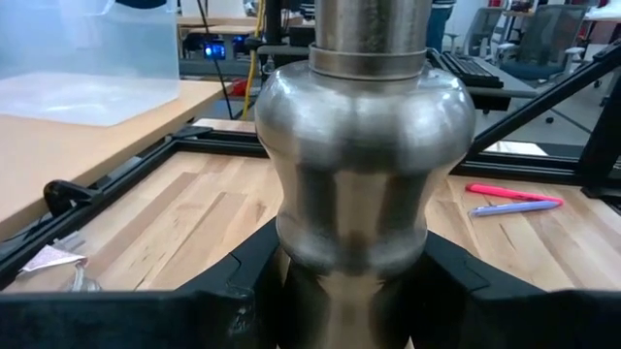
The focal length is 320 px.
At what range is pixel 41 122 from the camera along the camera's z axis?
0.66 metres

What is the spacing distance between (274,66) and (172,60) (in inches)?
11.12

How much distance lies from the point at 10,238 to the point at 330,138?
1.647ft

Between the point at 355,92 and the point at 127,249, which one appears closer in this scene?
the point at 355,92

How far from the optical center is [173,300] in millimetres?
34

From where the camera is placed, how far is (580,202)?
18.82 inches

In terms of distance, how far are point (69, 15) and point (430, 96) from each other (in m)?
0.69

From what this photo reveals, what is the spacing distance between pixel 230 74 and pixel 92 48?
1.72 metres

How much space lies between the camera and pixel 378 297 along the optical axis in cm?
7.3

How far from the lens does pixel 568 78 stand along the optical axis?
1.508 ft

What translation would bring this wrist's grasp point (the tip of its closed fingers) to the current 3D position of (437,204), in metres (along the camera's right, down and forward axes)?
(0.173, 0.020, 0.354)

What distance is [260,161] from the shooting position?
1.862 ft

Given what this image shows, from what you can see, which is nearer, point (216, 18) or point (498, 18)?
point (216, 18)

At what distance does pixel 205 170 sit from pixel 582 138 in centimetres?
378.5

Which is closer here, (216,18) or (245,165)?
(245,165)

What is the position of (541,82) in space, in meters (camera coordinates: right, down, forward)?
(2.438, -1.015, 3.313)

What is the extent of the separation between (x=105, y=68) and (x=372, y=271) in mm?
734

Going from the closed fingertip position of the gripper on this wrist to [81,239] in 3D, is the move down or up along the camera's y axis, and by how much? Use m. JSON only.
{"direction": "down", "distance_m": 0.055}

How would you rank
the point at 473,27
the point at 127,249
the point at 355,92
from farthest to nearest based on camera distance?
the point at 473,27 → the point at 127,249 → the point at 355,92

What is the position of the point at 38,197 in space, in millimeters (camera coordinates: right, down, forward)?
(-375, 26, 424)

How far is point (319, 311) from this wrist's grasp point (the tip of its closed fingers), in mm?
38

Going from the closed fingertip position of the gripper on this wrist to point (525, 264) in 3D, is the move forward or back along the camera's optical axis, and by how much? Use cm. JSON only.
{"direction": "forward", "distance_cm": 25.1}

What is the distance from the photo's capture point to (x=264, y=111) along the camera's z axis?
6.5 cm

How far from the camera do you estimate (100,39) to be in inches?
22.90

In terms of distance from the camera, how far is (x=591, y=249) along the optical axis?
0.39m

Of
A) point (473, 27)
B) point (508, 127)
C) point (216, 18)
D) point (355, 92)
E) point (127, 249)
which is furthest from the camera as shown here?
point (473, 27)

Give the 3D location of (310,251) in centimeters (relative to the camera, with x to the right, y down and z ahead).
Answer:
(-0.1, 1.6, 6.9)
